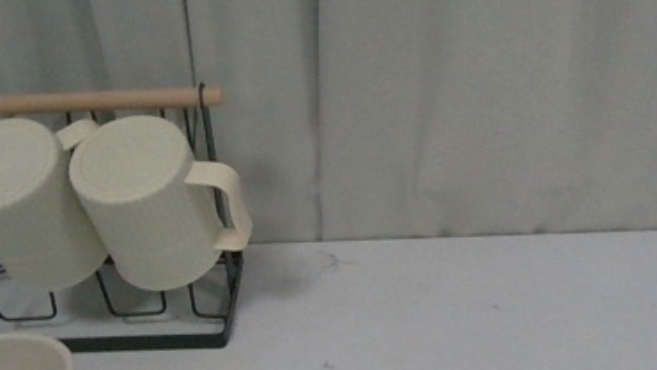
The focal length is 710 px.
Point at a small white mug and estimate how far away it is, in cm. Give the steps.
Position in the image: (4, 174)
Edge pixels: (14, 118), (28, 282)
Size in the image = sqrt((28 - 14)^2 + (282 - 118)^2) = 165 px
Physical size ≈ 10.8 cm
Depth = focal length * physical size / size in the image = 710 * 10.8 / 165 = 46.5 cm
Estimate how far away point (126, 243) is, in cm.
44.9
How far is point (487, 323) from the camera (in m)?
0.546
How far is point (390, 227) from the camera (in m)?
0.643
